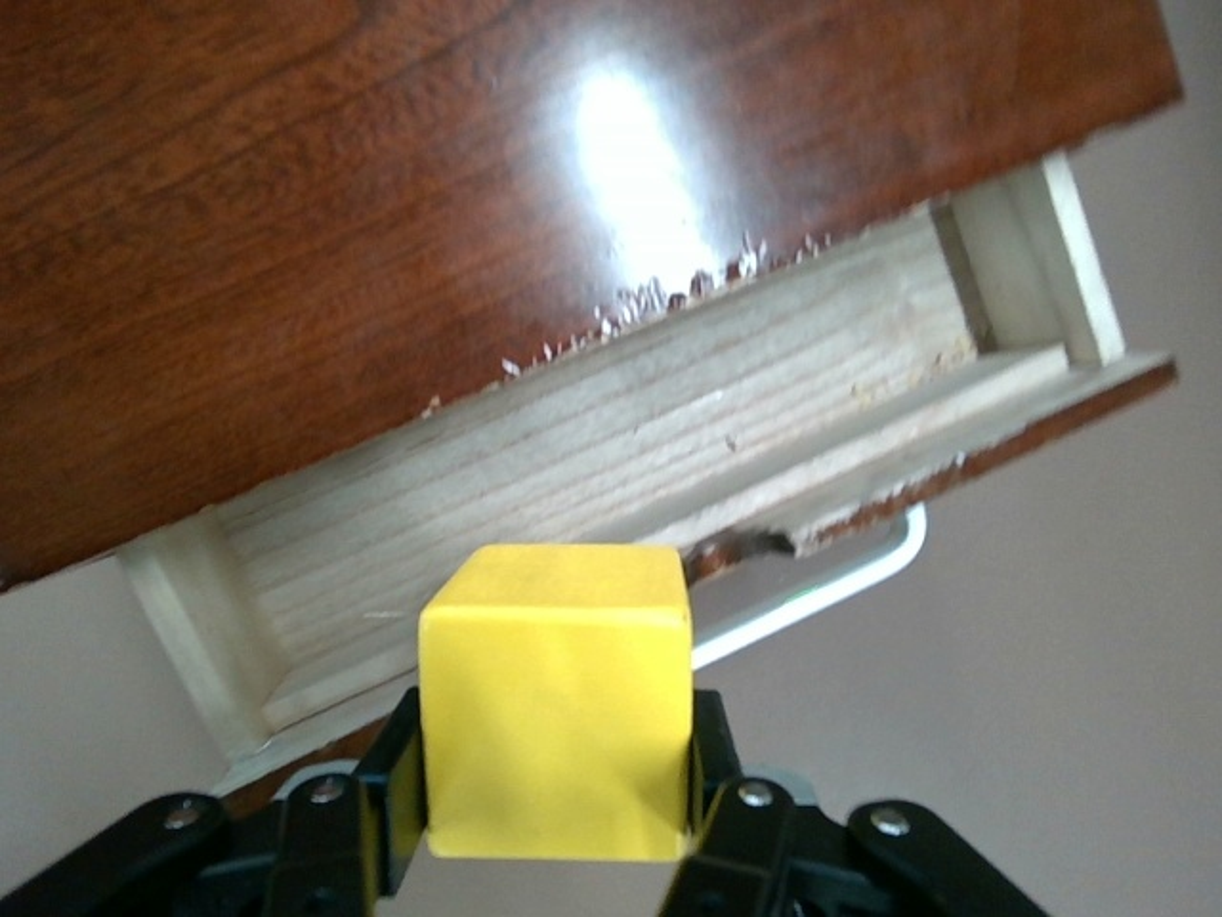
Find the true width of the yellow block at <554, 644>. 4.9 cm
